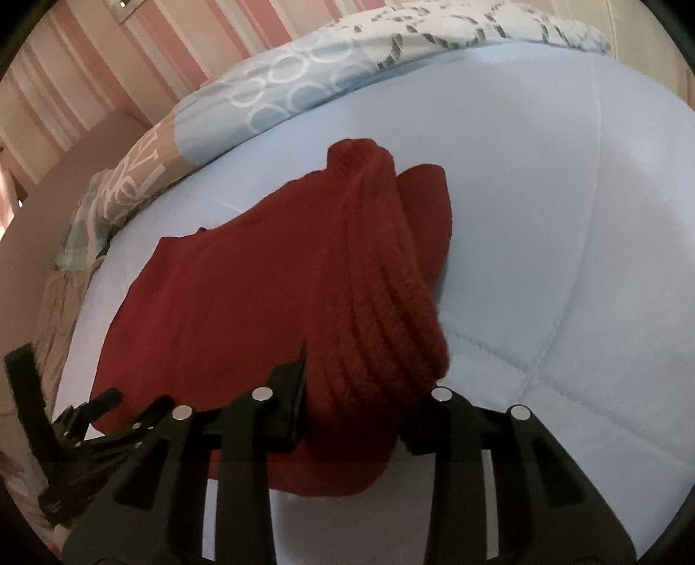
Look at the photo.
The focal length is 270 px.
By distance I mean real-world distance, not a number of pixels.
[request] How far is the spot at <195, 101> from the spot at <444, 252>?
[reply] 28.6 inches
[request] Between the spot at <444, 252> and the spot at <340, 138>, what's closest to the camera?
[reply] the spot at <444, 252>
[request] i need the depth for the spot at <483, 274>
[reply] 6.3 inches
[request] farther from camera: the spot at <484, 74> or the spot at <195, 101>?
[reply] the spot at <195, 101>
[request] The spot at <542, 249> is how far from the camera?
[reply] 5.9 inches
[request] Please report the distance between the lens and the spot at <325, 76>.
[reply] 16.8 inches
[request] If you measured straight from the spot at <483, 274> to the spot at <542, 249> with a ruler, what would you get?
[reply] 1.9 inches
